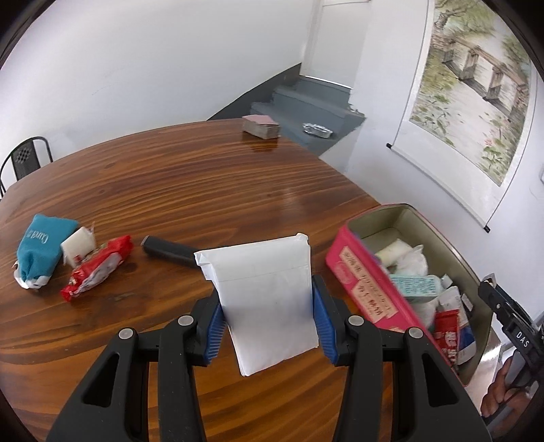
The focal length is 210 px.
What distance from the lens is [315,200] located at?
0.35 m

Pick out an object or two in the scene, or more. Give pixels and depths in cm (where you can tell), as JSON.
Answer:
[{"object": "red wrapper", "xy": [97, 267], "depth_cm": 16.8}, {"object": "black bar", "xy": [167, 252], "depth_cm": 20.9}, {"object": "white block", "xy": [80, 243]}, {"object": "pink tin box", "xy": [367, 292], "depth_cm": 19.7}, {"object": "white flat packet", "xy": [265, 292], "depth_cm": 9.8}, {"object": "teal pouch", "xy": [41, 248]}]

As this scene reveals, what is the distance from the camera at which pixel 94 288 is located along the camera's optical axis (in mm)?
171

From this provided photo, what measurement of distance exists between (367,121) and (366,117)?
1.12 inches

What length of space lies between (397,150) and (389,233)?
1.03m

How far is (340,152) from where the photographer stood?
133.2 centimetres

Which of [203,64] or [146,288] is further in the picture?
[203,64]

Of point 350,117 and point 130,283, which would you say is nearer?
point 130,283

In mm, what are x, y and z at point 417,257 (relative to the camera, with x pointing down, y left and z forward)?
(39, -195, 223)

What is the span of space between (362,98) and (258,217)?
1397 millimetres

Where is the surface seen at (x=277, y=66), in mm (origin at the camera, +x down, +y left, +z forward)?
(-1494, -83, 1522)

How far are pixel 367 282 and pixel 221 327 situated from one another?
0.545 feet

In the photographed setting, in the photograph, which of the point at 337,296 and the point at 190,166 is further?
the point at 190,166

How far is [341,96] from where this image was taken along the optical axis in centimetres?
133.5

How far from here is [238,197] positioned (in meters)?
0.33

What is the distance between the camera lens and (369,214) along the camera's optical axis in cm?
25.7

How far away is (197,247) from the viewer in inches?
9.59

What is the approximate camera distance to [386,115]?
3.357ft
